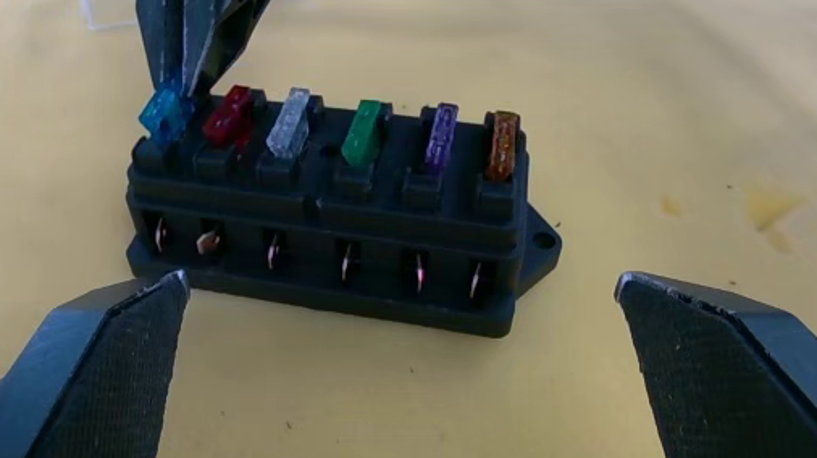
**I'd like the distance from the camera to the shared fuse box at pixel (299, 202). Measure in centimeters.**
14.2 cm.

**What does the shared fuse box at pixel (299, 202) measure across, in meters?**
I'd say 0.050 m.

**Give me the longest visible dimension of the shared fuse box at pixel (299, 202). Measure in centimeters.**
10.8 cm, roughly.

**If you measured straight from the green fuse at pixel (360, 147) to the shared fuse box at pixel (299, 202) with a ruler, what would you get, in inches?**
It comes to 0.7 in.

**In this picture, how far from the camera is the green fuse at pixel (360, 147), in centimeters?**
About 14.3 cm from the camera.

